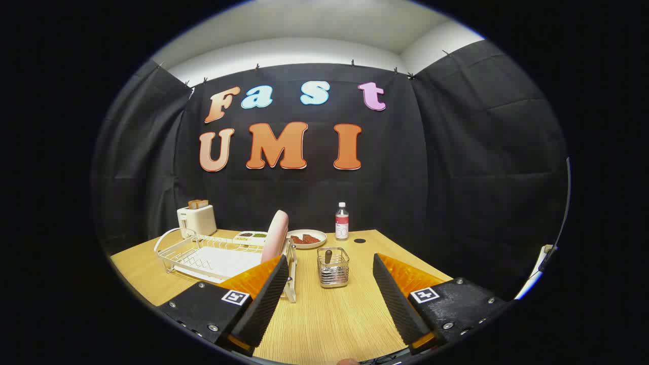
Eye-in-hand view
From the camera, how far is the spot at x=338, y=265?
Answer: Approximately 32.8 cm
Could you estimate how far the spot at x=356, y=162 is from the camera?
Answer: Approximately 89.9 cm
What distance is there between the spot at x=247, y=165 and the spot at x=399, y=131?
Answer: Approximately 93.0 cm
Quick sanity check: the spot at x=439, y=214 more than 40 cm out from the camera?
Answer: Yes
